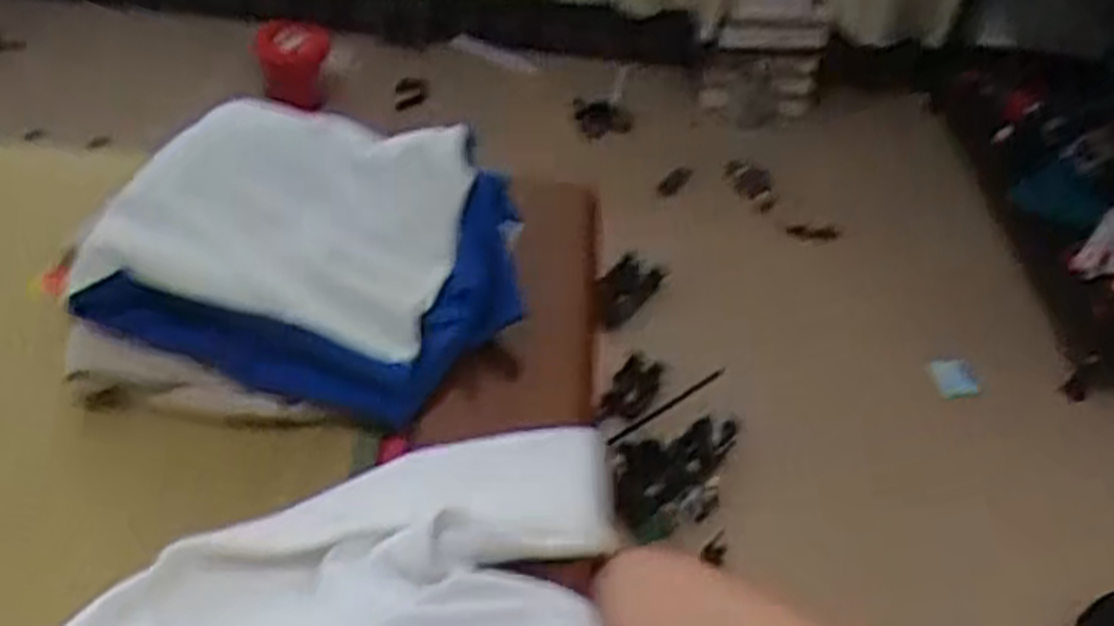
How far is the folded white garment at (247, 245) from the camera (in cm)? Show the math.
Endpoints: (101, 209), (446, 279)
Physical size ~ 23.8 cm
Size in pixels = sqrt((446 - 101)**2 + (279 - 209)**2) = 352 px
Focal length ~ 1010 px
Distance = focal length * physical size / size in pixels = 1010 * 23.8 / 352 = 68.3 cm
